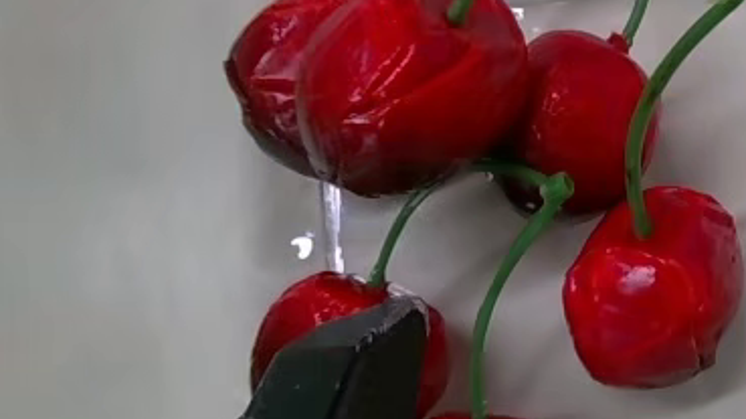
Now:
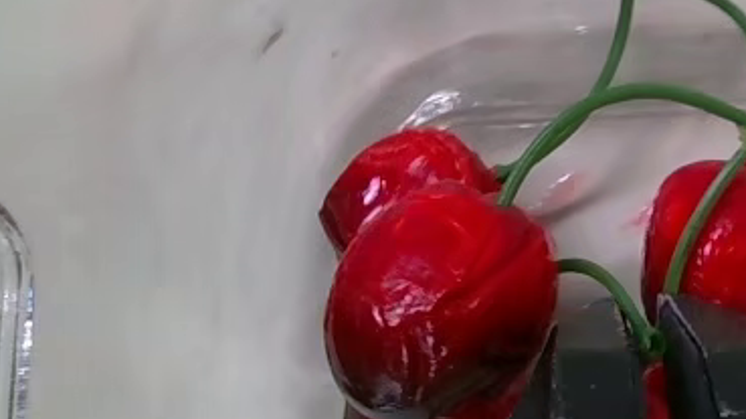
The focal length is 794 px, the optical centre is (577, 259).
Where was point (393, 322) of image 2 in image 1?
moved
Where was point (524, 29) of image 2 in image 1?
out of view
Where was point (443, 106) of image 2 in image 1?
hidden
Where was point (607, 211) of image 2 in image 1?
hidden
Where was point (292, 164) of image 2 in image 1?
hidden
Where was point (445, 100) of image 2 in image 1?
hidden
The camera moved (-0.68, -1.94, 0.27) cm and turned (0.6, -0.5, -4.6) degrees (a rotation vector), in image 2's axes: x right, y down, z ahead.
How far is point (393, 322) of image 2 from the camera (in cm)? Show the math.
Match in image 1: it moved, so can't triangulate
Depth ≈ 9.1 cm
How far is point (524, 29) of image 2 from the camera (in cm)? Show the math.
Match in image 1: out of view, so can't triangulate
Depth ≈ 13.6 cm
